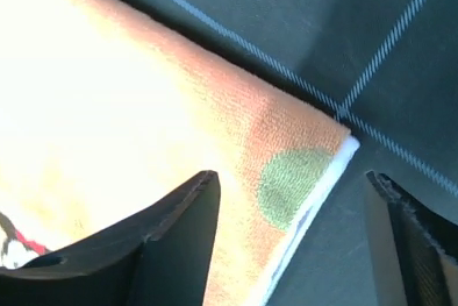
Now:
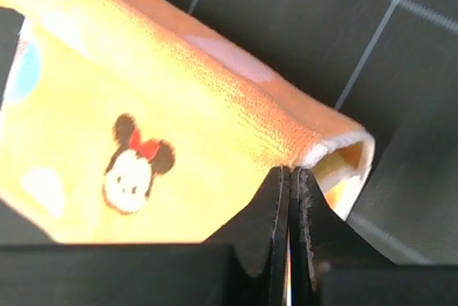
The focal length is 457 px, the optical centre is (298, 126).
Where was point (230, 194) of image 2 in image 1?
[246, 128]
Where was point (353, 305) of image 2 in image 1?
on the gripper
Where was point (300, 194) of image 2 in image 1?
on the gripper
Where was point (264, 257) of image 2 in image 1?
on the gripper
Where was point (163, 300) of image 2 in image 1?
on the gripper
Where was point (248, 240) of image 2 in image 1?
on the gripper
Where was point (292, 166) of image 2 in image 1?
moved
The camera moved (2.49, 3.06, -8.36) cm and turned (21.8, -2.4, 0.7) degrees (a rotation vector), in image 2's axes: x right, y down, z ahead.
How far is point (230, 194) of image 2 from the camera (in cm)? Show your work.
Match in image 1: (246, 128)
Lens distortion: small
Without the rotation = (246, 128) rotated by (-21.8, 2.4, -0.7) degrees = (263, 311)
Disparity in y = 311 - 194 = 117 px
Pixels from centre = 311 - 126 = 185 px
Depth = (focal length * move down - pixels from centre * move ahead) / disparity = (457 * 3.06 - 185 * (-8.36)) / 117 = (1398.42 - (-1546.6)) / 117 = 2945.02 / 117 = 25.2 cm
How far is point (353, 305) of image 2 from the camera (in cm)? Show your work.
Match in image 1: it moves with the camera, so can't triangulate
Estimated depth ≈ 3.2 cm
